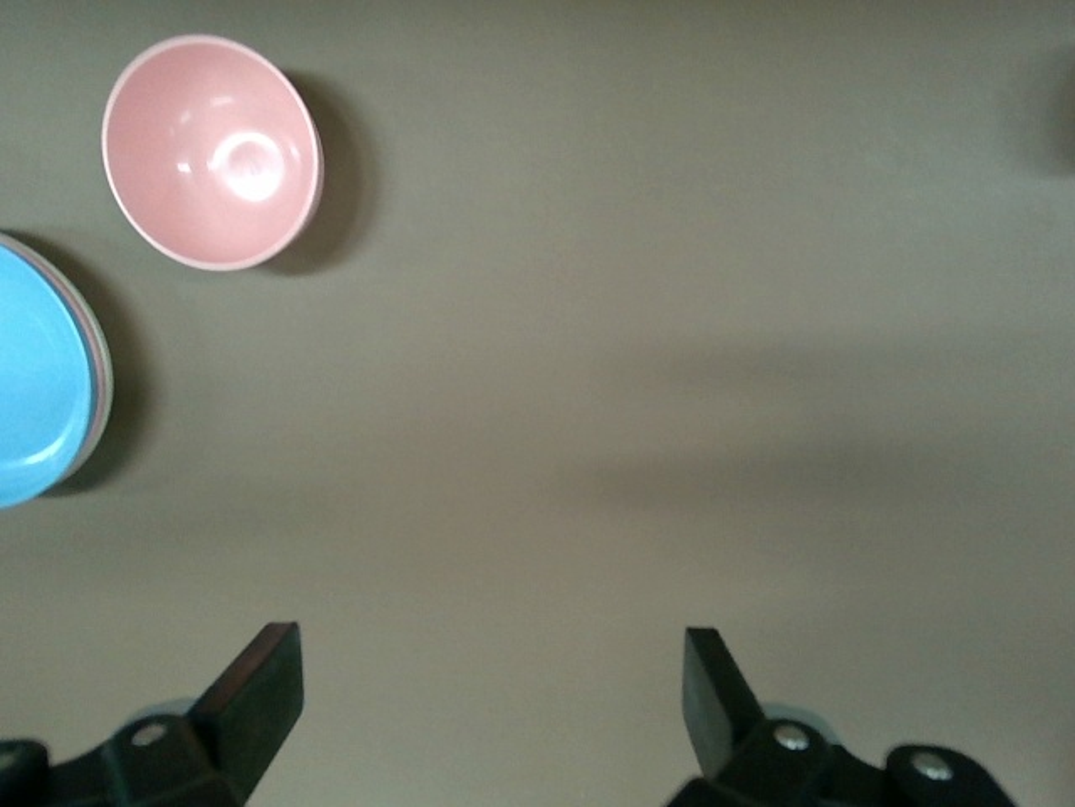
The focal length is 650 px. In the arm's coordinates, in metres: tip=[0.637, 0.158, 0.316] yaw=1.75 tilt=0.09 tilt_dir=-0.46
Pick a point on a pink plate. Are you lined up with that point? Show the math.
Pink plate: pixel (210, 147)
Going straight down, the gripper lands at: (545, 406)
Offset right in the image: about -0.225 m
Offset up in the image: about 0.182 m
Image right, in the arm's axes = (cos(yaw), sin(yaw)) = (cos(1.75), sin(1.75)) = (-0.178, 0.984)
Image up, in the arm's axes = (-sin(yaw), cos(yaw)) = (-0.984, -0.178)
Move = offset right * image right + offset up * image up = -0.225 * (-0.178, 0.984) + 0.182 * (-0.984, -0.178) = (-0.139, -0.254) m
New position = tip + move = (0.637, 0.158) + (-0.139, -0.254) = (0.498, -0.096) m
Distance to move = sqrt((-0.139)^2 + (-0.254)^2) = 0.290 m
Lined up (within 0.02 m)? 0.290 >= 0.02, so no
